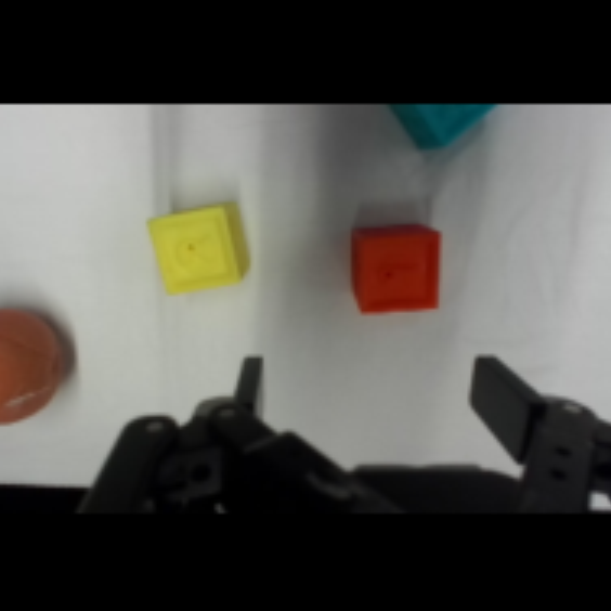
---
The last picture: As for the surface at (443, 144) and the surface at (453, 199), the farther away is the surface at (453, 199).
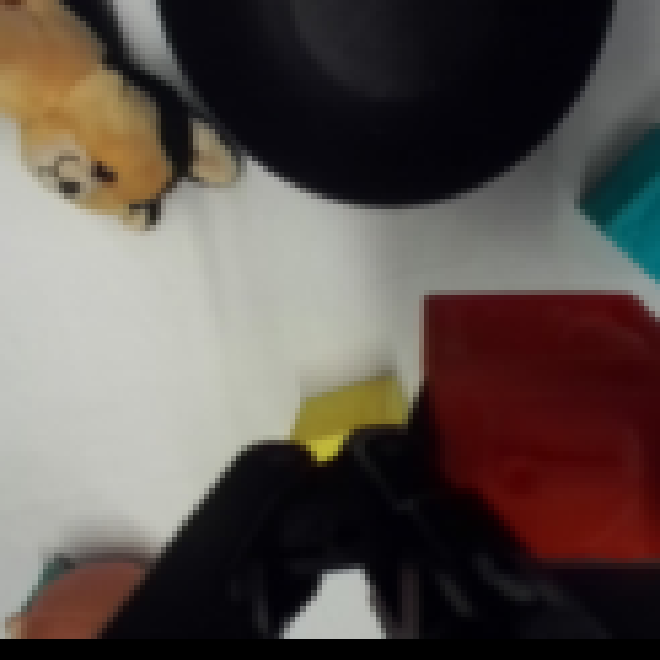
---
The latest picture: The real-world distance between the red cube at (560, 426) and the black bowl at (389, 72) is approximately 236 millimeters.
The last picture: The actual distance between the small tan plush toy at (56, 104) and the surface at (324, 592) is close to 317 millimeters.
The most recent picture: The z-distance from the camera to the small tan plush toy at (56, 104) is 287 millimeters.
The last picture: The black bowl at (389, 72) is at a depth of 307 millimeters.
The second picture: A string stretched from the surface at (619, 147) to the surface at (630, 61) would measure 40 millimeters.
